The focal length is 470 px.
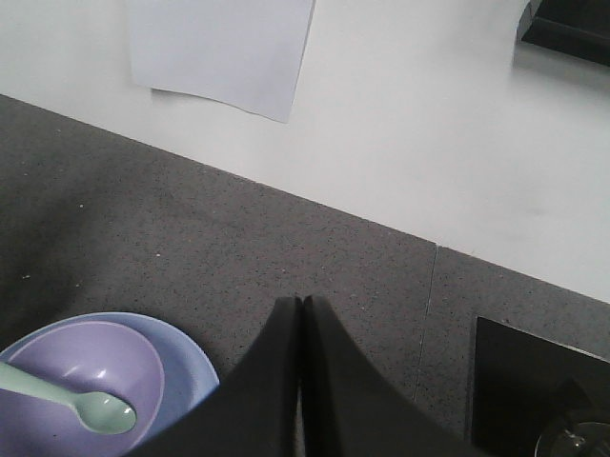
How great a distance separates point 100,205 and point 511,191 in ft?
1.668

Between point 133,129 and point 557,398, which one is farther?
point 133,129

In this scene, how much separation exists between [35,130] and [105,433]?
477 millimetres

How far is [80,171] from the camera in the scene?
0.642m

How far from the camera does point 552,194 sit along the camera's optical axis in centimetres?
55.4

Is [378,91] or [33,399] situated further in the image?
[378,91]

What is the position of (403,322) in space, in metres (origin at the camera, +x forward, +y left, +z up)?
(0.550, -0.113, -0.127)

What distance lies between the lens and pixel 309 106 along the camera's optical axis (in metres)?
0.582

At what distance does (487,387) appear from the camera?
501 millimetres

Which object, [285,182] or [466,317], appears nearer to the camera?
[466,317]

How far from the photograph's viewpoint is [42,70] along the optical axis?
0.681 m

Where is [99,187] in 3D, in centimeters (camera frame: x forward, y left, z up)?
(62.8, 27.4, 3.5)

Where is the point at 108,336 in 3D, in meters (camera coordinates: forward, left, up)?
(0.424, 0.177, -0.110)

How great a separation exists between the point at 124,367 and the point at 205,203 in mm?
259

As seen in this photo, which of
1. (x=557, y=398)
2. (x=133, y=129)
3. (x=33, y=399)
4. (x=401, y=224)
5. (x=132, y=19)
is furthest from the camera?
(x=133, y=129)

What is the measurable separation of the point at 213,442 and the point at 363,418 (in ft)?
0.070

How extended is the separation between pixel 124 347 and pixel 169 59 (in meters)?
0.347

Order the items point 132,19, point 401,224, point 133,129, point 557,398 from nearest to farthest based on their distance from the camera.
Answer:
1. point 557,398
2. point 132,19
3. point 401,224
4. point 133,129

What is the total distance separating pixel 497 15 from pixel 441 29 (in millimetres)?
52

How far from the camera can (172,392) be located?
1.421ft

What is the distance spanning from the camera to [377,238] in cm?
64.1

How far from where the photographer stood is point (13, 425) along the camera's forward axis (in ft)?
1.245

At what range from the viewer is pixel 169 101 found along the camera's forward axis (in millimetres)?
645
